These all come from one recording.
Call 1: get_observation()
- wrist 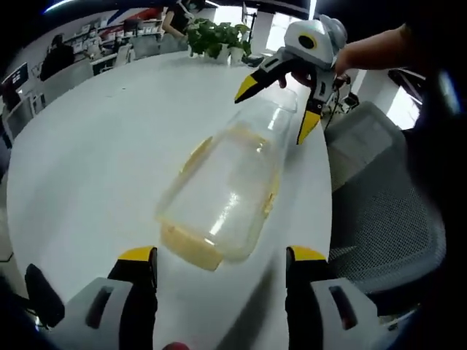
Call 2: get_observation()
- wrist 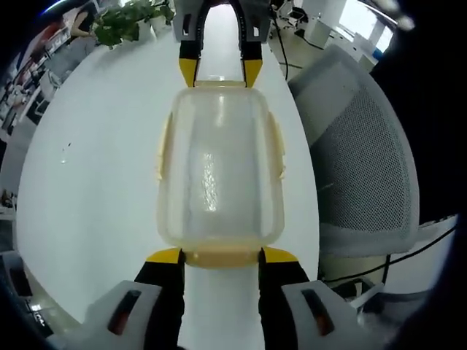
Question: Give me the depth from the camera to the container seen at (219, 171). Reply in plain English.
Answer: The depth at the container seen at (219, 171) is 17.7 cm.

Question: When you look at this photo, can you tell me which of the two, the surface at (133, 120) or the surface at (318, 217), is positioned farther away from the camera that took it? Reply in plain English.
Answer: Given the surface at (133, 120) and the surface at (318, 217), the farther one from the lens is the surface at (133, 120).

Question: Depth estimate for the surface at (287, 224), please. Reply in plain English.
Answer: Looking through the camera, the surface at (287, 224) is about 21.9 cm away.

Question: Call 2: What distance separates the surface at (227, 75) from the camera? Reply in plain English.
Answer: The surface at (227, 75) is at a depth of 32.2 cm.

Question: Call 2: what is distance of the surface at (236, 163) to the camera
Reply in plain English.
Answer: Along the camera's viewing axis, the surface at (236, 163) is 18.0 cm out.

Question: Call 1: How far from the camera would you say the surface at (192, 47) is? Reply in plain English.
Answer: From the lens, the surface at (192, 47) is about 62.8 cm away.

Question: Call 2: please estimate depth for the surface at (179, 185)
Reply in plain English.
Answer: The surface at (179, 185) has a depth from the camera of 17.2 cm.

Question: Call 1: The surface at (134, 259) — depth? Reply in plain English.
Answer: Seen from the camera, the surface at (134, 259) lies at a depth of 7.6 cm.

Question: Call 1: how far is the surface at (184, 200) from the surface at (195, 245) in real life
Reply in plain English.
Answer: The estimated distance from the surface at (184, 200) to the surface at (195, 245) is 5.3 cm.

